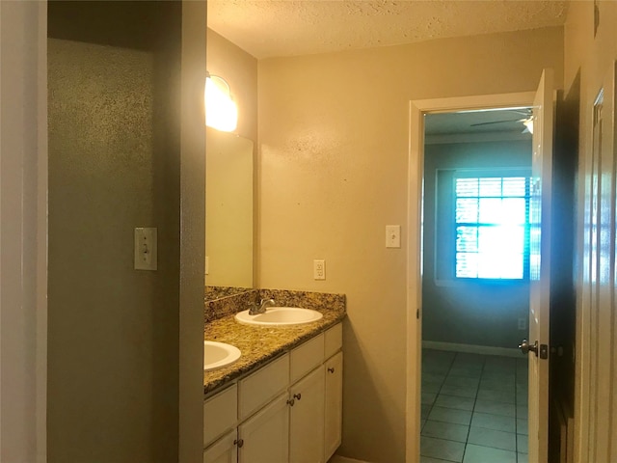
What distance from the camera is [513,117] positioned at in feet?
13.7

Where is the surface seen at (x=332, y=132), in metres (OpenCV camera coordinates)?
(0.13, -0.55, 2.71)

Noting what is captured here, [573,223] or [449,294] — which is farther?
[449,294]

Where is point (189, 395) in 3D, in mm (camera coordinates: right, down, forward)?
(-307, 423, 1244)

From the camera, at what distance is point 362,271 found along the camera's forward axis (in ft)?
8.75

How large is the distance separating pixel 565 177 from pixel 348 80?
1232 millimetres

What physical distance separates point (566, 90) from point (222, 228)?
1.78 meters

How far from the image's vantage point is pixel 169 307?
1217 mm

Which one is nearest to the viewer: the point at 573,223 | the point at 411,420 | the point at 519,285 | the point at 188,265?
the point at 188,265

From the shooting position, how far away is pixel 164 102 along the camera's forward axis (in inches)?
47.9

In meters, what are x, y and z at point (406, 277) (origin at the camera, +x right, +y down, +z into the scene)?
(0.52, 0.24, 2.57)

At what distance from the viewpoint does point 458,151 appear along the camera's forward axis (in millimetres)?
5160

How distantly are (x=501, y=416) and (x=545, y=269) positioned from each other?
83.0 inches

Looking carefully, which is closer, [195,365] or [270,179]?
[195,365]

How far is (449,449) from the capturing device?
2.94 m

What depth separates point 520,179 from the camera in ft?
16.2

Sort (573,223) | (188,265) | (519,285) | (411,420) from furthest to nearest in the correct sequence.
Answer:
(519,285) → (411,420) → (573,223) → (188,265)

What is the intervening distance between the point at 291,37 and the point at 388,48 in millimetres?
526

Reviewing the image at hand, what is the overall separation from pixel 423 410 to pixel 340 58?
2540 millimetres

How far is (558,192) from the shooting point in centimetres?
205

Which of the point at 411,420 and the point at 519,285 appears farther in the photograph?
the point at 519,285

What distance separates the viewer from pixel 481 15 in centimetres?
221

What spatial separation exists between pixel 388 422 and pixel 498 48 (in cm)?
202
